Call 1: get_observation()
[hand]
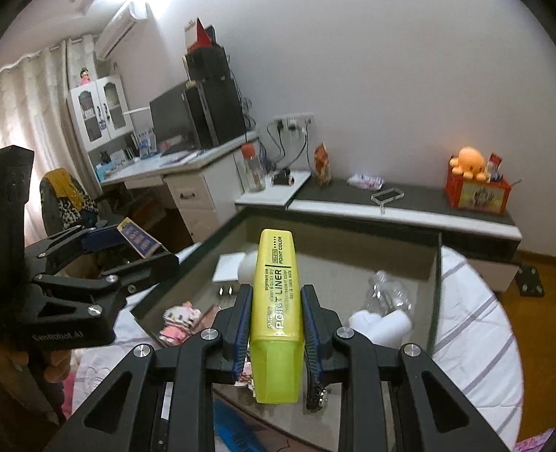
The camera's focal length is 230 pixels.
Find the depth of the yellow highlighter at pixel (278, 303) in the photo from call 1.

~0.102 metres

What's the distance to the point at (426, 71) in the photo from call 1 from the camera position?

~0.691 metres

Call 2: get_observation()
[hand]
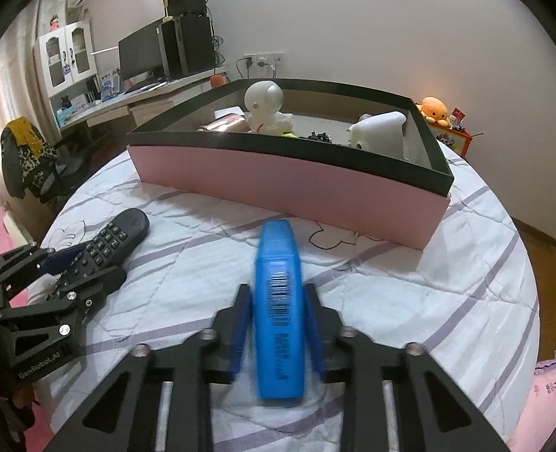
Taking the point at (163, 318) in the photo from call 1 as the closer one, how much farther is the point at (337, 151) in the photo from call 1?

~0.931 metres

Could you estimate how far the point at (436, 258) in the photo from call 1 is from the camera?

~0.194 metres

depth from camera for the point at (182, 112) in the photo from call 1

~1.258 metres

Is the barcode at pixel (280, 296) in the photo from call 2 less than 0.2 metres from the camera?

yes

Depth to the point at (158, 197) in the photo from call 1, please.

~2.262 metres

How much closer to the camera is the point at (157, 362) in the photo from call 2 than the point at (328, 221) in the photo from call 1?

0.216 metres

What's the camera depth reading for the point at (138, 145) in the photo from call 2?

~0.179 metres

